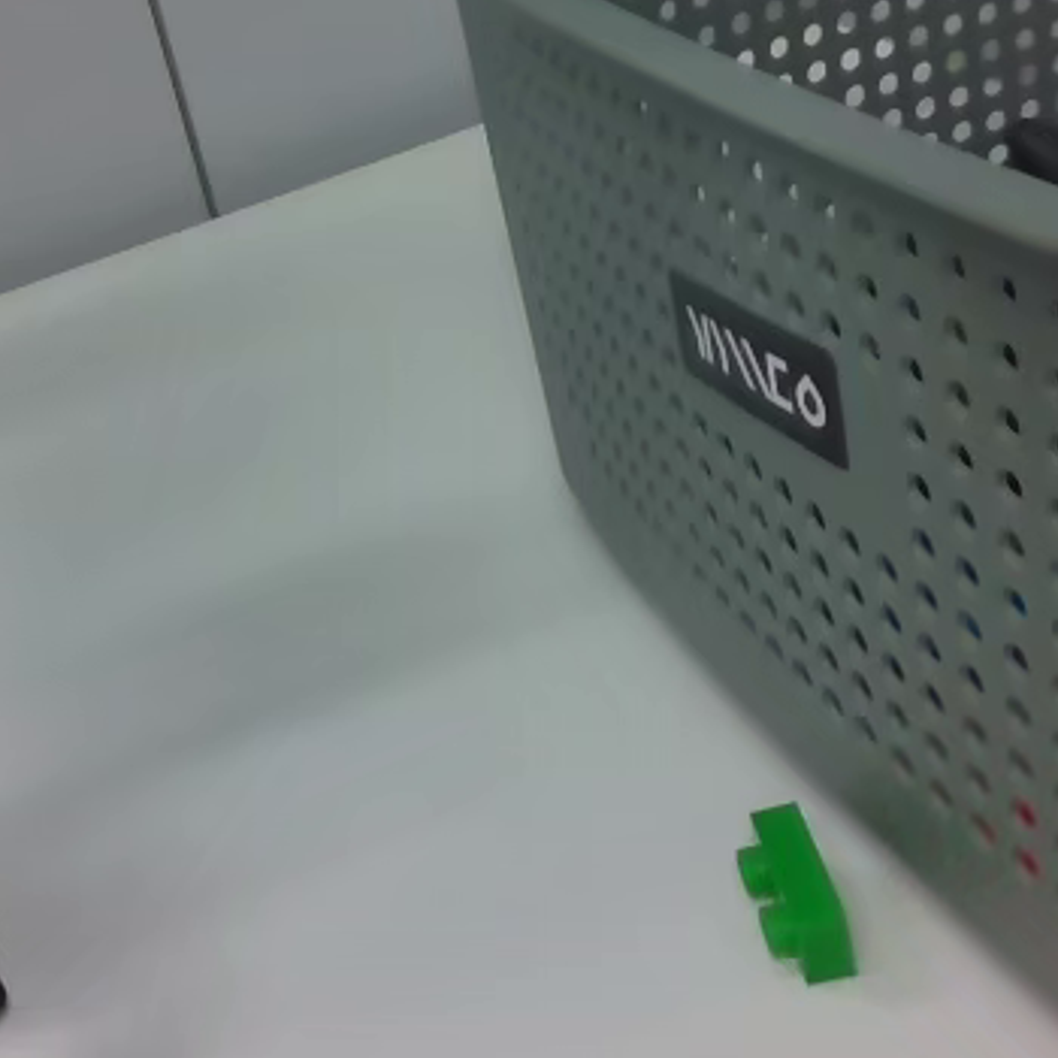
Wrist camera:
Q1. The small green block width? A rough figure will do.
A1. 14 mm

